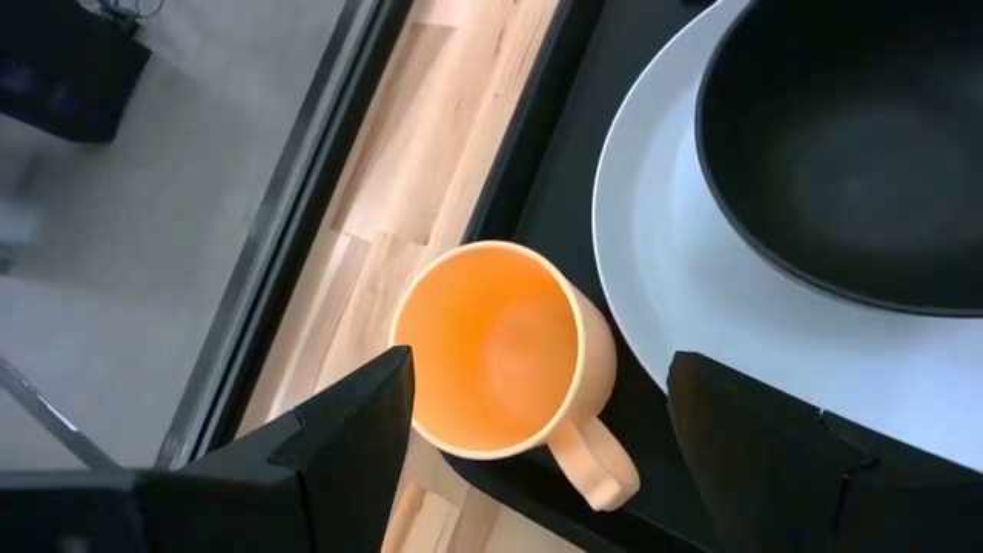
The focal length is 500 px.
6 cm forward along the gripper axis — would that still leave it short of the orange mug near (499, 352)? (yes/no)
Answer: yes
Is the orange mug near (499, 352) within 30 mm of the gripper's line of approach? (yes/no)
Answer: no
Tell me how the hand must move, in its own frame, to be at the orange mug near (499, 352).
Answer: 0.9 cm to the left, 7.5 cm down, 14.7 cm forward
